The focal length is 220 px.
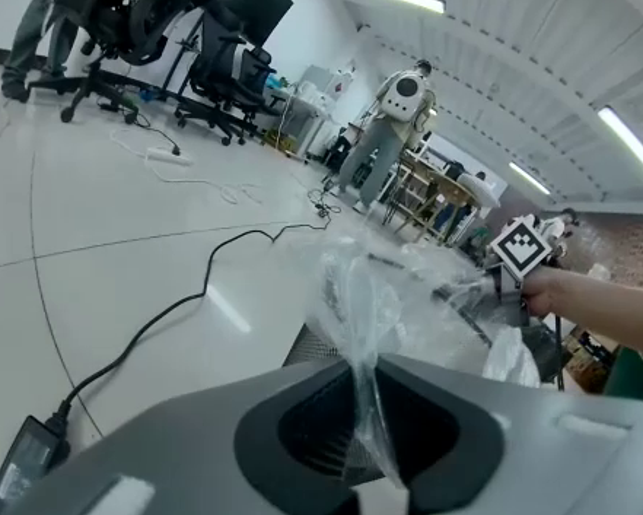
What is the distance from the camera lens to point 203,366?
0.32 metres

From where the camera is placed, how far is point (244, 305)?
0.47 meters

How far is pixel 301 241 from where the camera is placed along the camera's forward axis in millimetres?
868

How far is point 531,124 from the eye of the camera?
7.600 ft

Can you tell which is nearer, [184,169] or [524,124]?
[184,169]

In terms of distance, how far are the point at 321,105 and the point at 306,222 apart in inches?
87.48

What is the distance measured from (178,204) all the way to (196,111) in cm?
136.8

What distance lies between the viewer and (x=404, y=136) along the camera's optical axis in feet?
5.71

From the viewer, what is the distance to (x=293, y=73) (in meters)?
2.93

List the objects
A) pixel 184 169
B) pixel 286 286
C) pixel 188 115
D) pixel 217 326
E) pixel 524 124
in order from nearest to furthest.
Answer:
pixel 217 326 < pixel 286 286 < pixel 184 169 < pixel 188 115 < pixel 524 124

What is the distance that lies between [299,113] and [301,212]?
2.80 metres

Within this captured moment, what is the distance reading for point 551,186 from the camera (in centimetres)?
312.8

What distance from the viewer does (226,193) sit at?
891 mm

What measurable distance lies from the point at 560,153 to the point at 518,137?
3.001 ft

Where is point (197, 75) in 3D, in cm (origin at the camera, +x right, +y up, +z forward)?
(-98.6, 131.6, 129.3)

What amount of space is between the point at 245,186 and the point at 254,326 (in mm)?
840

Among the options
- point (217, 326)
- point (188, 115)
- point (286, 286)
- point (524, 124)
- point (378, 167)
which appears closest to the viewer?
point (217, 326)

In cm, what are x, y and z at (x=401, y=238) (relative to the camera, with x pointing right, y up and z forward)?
(78.1, 18.7, 204.9)

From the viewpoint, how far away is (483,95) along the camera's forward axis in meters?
2.67

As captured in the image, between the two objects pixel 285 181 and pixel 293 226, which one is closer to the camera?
pixel 293 226

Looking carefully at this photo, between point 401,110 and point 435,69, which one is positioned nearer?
point 401,110

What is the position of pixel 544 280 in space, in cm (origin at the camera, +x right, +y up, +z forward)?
(29.6, -3.5, 20.2)

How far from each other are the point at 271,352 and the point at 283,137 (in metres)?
3.21
